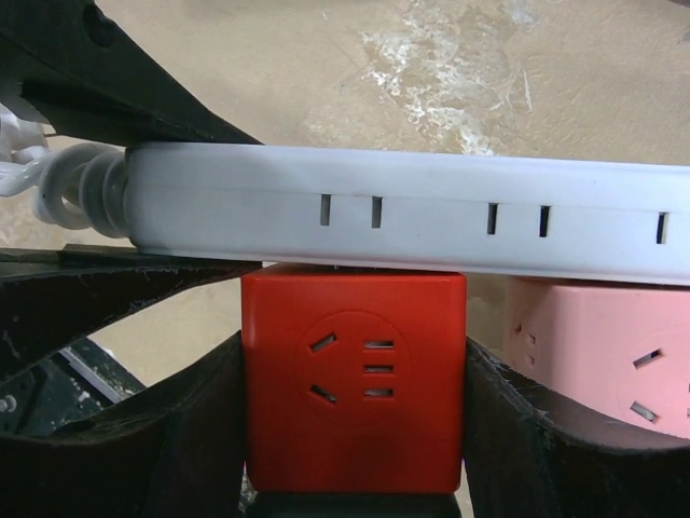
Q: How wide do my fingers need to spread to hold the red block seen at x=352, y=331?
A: 5.6 cm.
